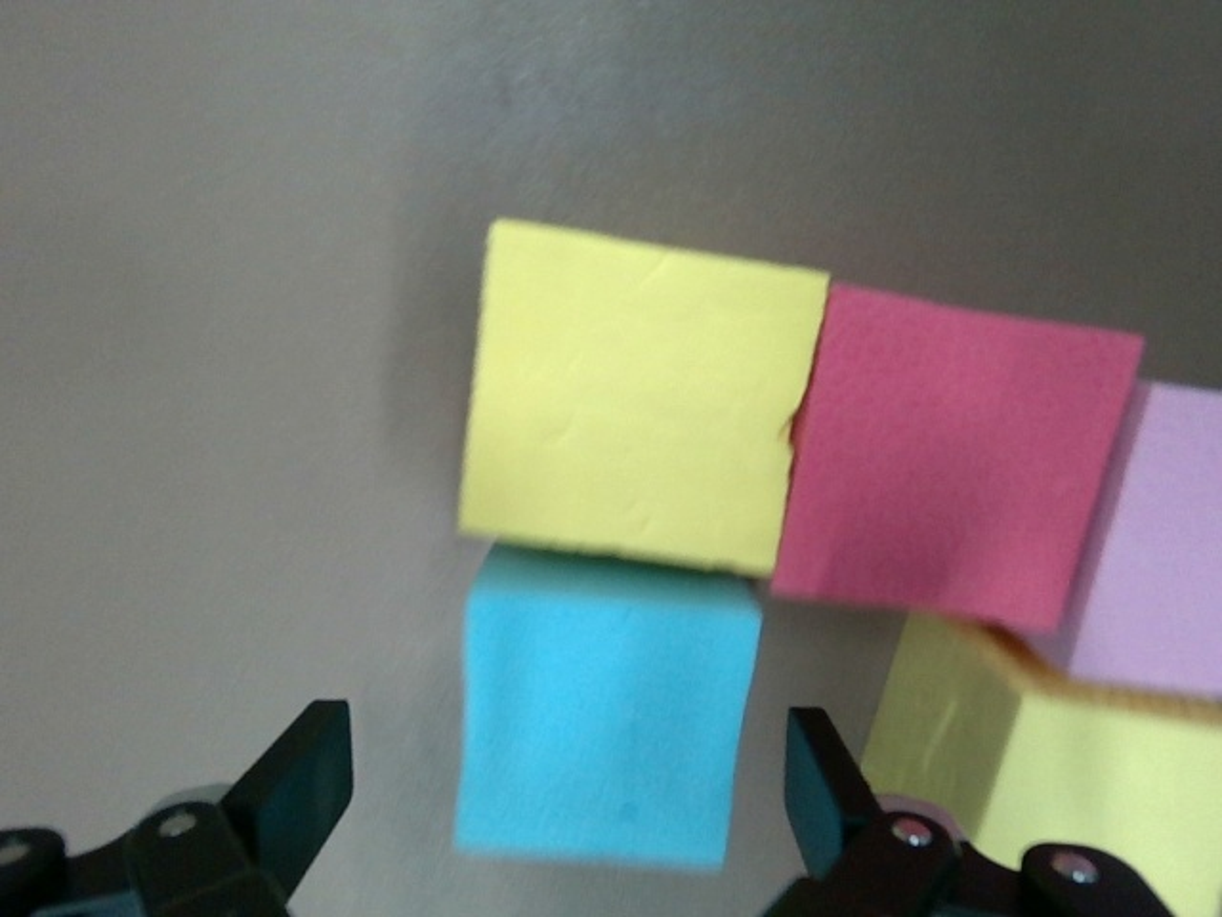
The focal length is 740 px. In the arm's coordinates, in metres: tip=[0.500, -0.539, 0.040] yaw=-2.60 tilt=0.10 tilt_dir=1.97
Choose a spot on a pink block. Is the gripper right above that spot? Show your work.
Pink block: pixel (961, 455)
Where the gripper would land: (570, 746)
Offset right in the picture ≈ 0.077 m
Offset up in the picture ≈ 0.067 m
Picture right, in the arm's axes = (cos(yaw), sin(yaw)) = (cos(-2.60), sin(-2.60)) = (-0.857, -0.516)
Picture up, in the arm's axes = (-sin(yaw), cos(yaw)) = (0.516, -0.857)
Move = offset right × picture right + offset up × picture up = 0.077 × (-0.857, -0.516) + 0.067 × (0.516, -0.857) = (-0.031, -0.097) m
New position = tip + move = (0.500, -0.539) + (-0.031, -0.097) = (0.469, -0.636) m
Distance to move = √((-0.031)² + (-0.097)²) = 0.102 m
Lined up (within 0.02 m)? 0.102 ≥ 0.02, so no
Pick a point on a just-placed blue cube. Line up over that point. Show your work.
Just-placed blue cube: pixel (602, 717)
Where the gripper would land: (570, 746)
Offset right in the picture ≈ 0.008 m
Offset up in the picture ≈ 0.015 m
Picture right, in the arm's axes = (cos(yaw), sin(yaw)) = (cos(-2.60), sin(-2.60)) = (-0.857, -0.516)
Picture up, in the arm's axes = (-sin(yaw), cos(yaw)) = (0.516, -0.857)
Move = offset right × picture right + offset up × picture up = 0.008 × (-0.857, -0.516) + 0.015 × (0.516, -0.857) = (0.001, -0.017) m
New position = tip + move = (0.500, -0.539) + (0.001, -0.017) = (0.501, -0.556) m
Distance to move = √(0.001² + (-0.017)²) = 0.017 m
Lined up to begin with (within 0.02 m)? 0.017 < 0.02, so yes
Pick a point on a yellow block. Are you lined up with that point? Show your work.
Yellow block: pixel (1051, 784)
Where the gripper would land: (570, 746)
Offset right in the picture ≈ 0.102 m
Offset up in the picture ≈ -0.004 m
Picture right, in the arm's axes = (cos(yaw), sin(yaw)) = (cos(-2.60), sin(-2.60)) = (-0.857, -0.516)
Picture up, in the arm's axes = (-sin(yaw), cos(yaw)) = (0.516, -0.857)
Move = offset right × picture right + offset up × picture up = 0.102 × (-0.857, -0.516) + (-0.004) × (0.516, -0.857) = (-0.089, -0.049) m
New position = tip + move = (0.500, -0.539) + (-0.089, -0.049) = (0.411, -0.588) m
Distance to move = √((-0.089)² + (-0.049)²) = 0.102 m
Lined up (within 0.02 m)? 0.102 ≥ 0.02, so no
